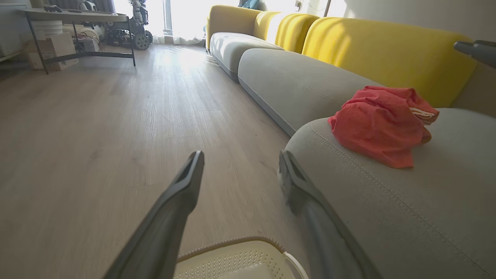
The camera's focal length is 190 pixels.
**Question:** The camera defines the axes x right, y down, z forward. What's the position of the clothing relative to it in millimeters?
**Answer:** (294, -22, 410)

